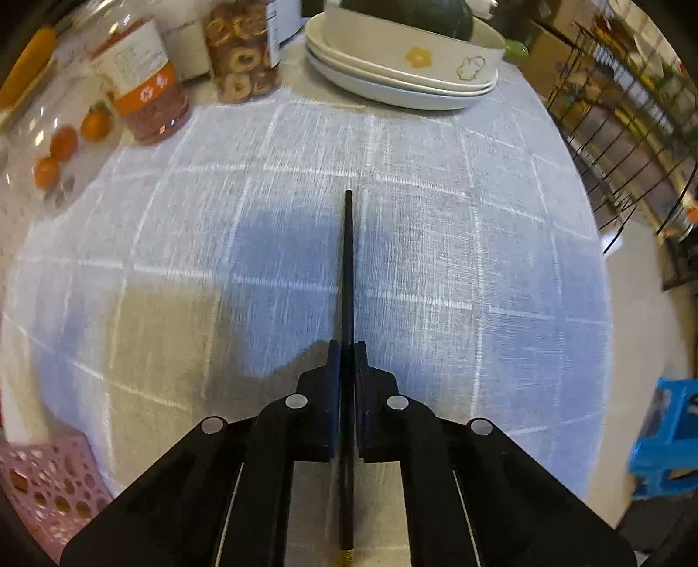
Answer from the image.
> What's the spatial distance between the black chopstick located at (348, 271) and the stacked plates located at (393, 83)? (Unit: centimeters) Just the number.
13.0
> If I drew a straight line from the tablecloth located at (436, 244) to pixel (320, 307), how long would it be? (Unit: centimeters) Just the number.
7.2
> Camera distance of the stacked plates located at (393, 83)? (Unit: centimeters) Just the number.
13.9
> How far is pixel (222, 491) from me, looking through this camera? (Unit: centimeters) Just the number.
5.0
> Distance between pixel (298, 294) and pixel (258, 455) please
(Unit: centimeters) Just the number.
8.3
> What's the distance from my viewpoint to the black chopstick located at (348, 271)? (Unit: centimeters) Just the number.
13.2
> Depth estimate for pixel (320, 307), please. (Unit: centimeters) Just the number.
12.8
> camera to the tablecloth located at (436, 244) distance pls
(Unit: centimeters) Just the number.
14.2
